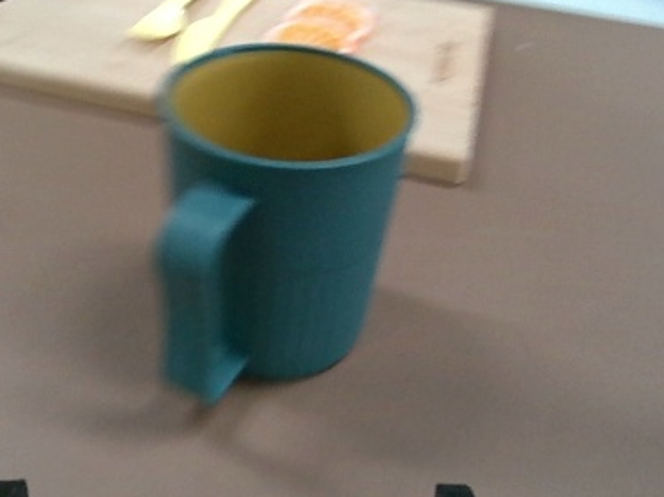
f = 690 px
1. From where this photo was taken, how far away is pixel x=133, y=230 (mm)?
308 mm
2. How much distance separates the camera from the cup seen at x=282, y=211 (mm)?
203 mm
